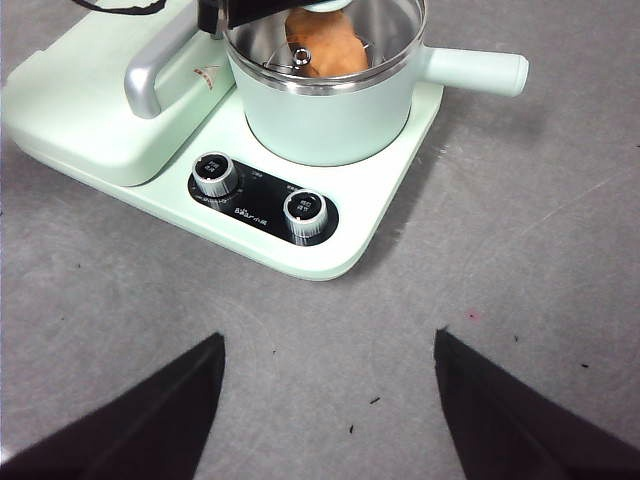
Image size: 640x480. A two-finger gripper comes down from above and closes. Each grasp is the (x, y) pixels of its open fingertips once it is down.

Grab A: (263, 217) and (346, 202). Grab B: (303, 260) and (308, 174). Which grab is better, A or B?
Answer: A

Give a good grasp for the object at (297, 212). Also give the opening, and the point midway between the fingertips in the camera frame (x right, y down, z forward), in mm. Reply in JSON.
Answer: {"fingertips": [[272, 221], [340, 212]], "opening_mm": 55, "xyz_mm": [-17, -17, 355]}

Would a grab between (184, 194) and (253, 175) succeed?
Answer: No

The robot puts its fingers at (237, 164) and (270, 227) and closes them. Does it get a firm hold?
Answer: No

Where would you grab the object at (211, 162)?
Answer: [[190, 165], [244, 194]]

